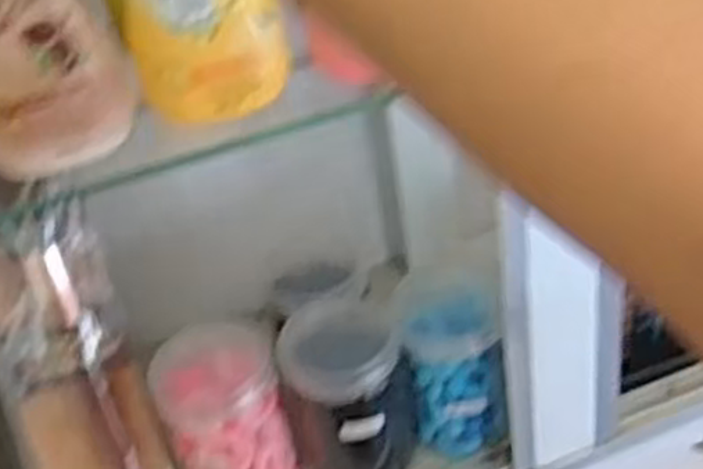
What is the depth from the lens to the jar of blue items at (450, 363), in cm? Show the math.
Edges: (436, 267), (474, 455)
Real span parallel to the image plane ≈ 9.5 cm
Apparent span = √((474 − 436)² + (455 − 267)²) = 192 px
Focal length ≈ 1010 px
Depth = focal length × real span / apparent span = 1010 × 9.5 / 192 = 50.0 cm
